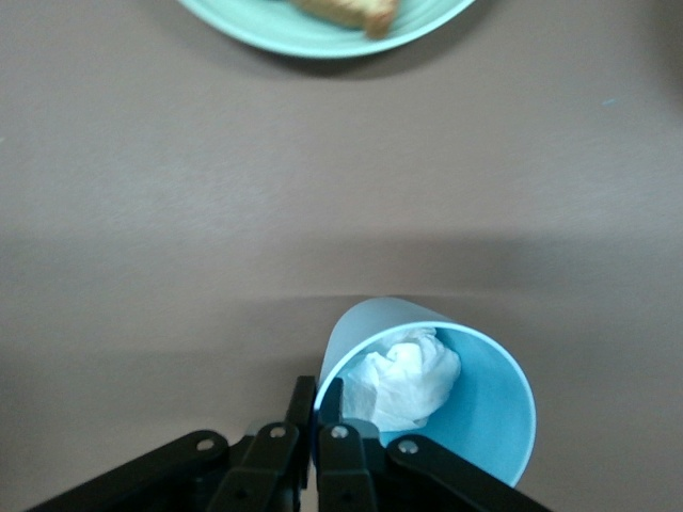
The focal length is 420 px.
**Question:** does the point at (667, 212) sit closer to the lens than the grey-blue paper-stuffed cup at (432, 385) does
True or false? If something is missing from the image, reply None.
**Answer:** False

